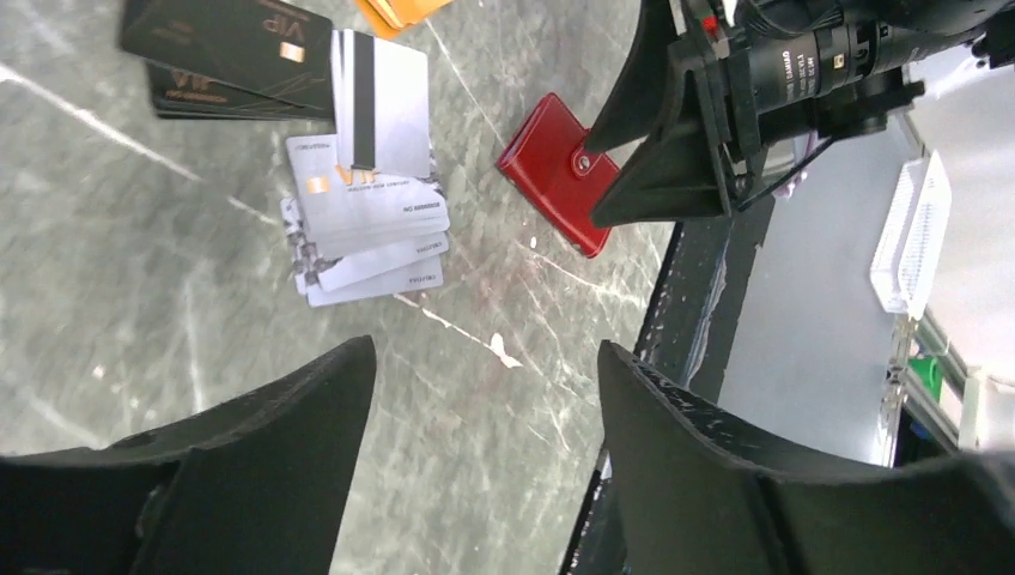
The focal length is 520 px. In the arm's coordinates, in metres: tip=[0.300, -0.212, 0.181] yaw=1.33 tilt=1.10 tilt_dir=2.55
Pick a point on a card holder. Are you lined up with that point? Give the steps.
Card holder: at (561, 176)
Spot straight below the gripper: (325, 345)
Error right in the picture: about 0.159 m
Error up in the picture: about 0.124 m
Picture right, in the arm's axes = (cos(yaw), sin(yaw)) = (cos(1.33), sin(1.33)) = (0.238, 0.971)
Picture up, in the arm's axes = (-sin(yaw), cos(yaw)) = (-0.971, 0.238)
Move = error right * picture right + error up * picture up = 0.159 * (0.238, 0.971) + 0.124 * (-0.971, 0.238) = (-0.083, 0.184) m
Goal = tip + move = (0.300, -0.212) + (-0.083, 0.184) = (0.217, -0.028) m
Distance to move = sqrt((-0.083)^2 + 0.184^2) = 0.202 m
Lined up (within 0.02 m)? 0.202 >= 0.02, so no
